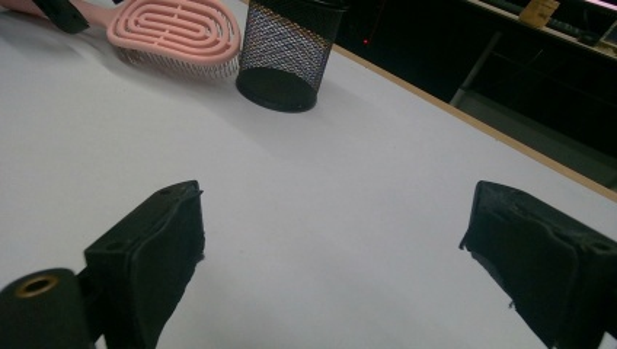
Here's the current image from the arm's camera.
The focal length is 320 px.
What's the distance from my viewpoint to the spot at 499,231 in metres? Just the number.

0.08

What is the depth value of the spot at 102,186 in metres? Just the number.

0.18

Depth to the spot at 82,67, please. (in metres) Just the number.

0.26

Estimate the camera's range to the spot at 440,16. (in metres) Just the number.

1.56

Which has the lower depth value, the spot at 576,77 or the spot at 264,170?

spot at 264,170

